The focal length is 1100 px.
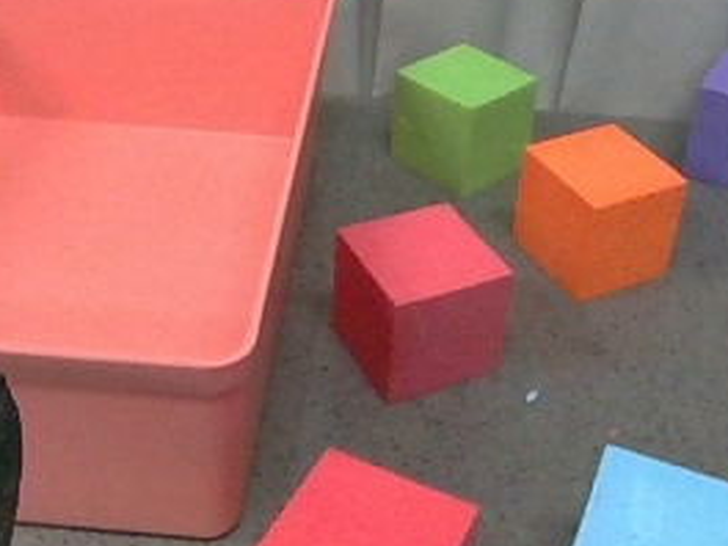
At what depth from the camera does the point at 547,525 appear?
0.449 metres

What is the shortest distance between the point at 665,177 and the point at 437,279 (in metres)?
0.153

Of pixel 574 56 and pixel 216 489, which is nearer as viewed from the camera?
pixel 216 489

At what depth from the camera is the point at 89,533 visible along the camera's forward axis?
0.435 metres

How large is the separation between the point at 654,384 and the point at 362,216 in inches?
7.68

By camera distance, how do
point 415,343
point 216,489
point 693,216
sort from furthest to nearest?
point 693,216 > point 415,343 > point 216,489

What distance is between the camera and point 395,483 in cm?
38.5

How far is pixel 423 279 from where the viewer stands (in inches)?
18.91

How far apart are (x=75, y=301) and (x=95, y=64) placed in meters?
0.184

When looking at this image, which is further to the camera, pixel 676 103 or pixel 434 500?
pixel 676 103

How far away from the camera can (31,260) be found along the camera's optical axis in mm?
574

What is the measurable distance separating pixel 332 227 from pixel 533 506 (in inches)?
8.59

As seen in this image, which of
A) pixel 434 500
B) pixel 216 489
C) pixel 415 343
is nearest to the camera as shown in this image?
pixel 434 500

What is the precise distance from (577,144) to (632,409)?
150mm

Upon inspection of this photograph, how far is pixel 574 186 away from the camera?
1.791ft

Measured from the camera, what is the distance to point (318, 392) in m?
0.505

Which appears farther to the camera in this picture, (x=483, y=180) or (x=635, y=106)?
(x=635, y=106)

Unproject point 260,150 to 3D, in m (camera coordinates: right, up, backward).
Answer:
(-0.063, 0.075, -0.671)

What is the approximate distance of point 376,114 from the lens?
2.399ft

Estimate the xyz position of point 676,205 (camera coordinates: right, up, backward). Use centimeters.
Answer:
(16.0, 3.5, -56.2)

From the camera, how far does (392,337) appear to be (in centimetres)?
47.5

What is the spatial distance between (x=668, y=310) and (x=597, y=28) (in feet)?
0.727

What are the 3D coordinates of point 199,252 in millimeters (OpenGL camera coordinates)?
(-87, 11, -585)
